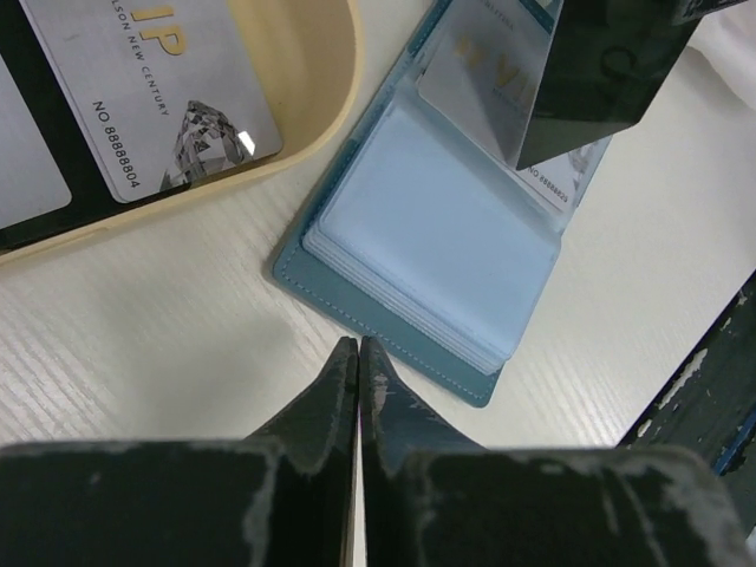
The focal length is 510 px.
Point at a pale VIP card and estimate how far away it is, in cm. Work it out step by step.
Position in the image: (147, 56)
Edge pixels: (72, 107), (241, 39)
Size in pixels = √((241 - 72)² + (107 - 39)²) = 182 px
Physical size ≈ 5.5 cm
Depth = focal length · physical size / size in pixels = 510 · 5.5 / 182 = 15.4 cm
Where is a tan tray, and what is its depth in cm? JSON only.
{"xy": [304, 38], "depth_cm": 15.9}
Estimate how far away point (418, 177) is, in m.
0.185
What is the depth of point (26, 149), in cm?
13.5
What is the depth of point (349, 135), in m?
0.185
